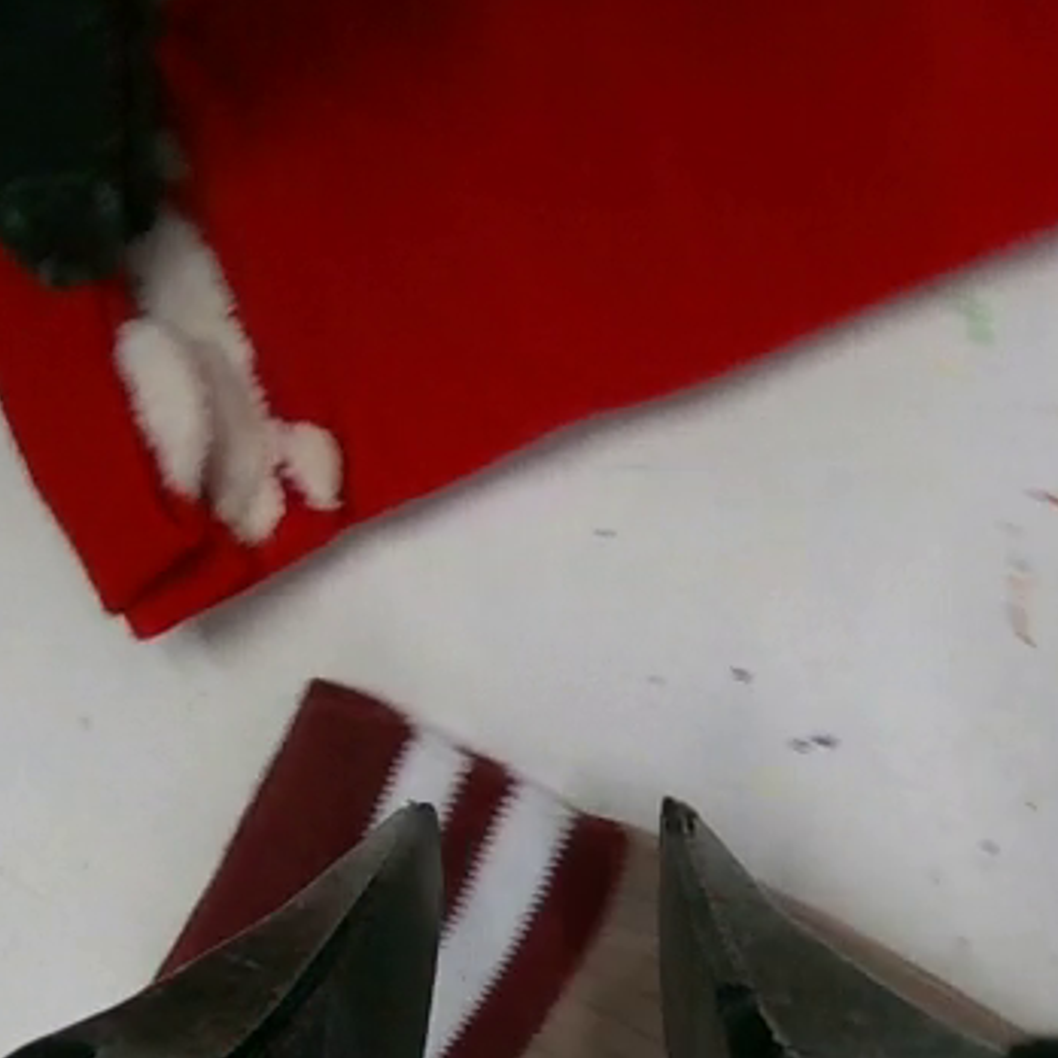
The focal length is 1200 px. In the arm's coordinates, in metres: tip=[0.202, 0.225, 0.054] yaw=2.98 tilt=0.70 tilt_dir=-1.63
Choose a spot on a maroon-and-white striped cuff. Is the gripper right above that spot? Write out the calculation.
Maroon-and-white striped cuff: pixel (533, 867)
Going straight down, the gripper lands at: (584, 749)
Offset right in the image ≈ -0.008 m
Offset up in the image ≈ -0.019 m
Image right, in the arm's axes = (cos(yaw), sin(yaw)) = (cos(2.98), sin(2.98)) = (-0.987, 0.161)
Image up, in the arm's axes = (-sin(yaw), cos(yaw)) = (-0.161, -0.987)
Move = offset right · image right + offset up · image up = -0.008 · (-0.987, 0.161) + (-0.019) · (-0.161, -0.987) = (0.011, 0.017) m
Goal = tip + move = (0.202, 0.225) + (0.011, 0.017) = (0.213, 0.242) m
Length of the move = √(0.011² + 0.017²) = 0.02025 m
Lined up (within 0.02 m)? 0.02025 ≥ 0.02, so no
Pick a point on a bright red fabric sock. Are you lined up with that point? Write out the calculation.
Bright red fabric sock: pixel (506, 205)
Going straight down, the gripper lands at: (584, 749)
Offset right in the image ≈ -0.012 m
Offset up in the image ≈ 0.083 m
Image right, in the arm's axes = (cos(yaw), sin(yaw)) = (cos(2.98), sin(2.98)) = (-0.987, 0.161)
Image up, in the arm's axes = (-sin(yaw), cos(yaw)) = (-0.161, -0.987)
Move = offset right · image right + offset up · image up = -0.012 · (-0.987, 0.161) + 0.083 · (-0.161, -0.987) = (-0.002, -0.084) m
Goal = tip + move = (0.202, 0.225) + (-0.002, -0.084) = (0.200, 0.141) m
Length of the move = √((-0.002)² + (-0.084)²) = 0.084 m
Lined up (within 0.02 m)? 0.084 ≥ 0.02, so no
